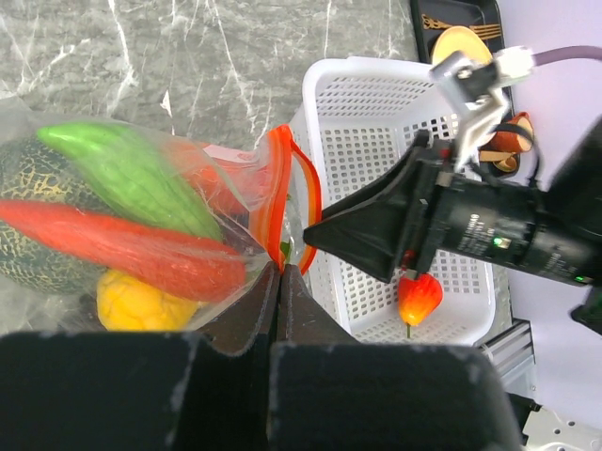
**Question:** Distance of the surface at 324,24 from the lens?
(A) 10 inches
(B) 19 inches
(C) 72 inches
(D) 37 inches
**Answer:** (B)

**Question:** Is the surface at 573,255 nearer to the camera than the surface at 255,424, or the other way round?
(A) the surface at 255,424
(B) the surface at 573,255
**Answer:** (A)

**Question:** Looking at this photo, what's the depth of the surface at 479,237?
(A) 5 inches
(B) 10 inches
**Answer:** (B)

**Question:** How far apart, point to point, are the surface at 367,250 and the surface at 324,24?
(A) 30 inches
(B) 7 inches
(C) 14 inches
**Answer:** (C)

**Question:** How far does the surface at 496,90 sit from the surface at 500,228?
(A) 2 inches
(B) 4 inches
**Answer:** (B)

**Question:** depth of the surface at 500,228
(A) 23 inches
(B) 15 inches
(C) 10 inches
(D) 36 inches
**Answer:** (C)

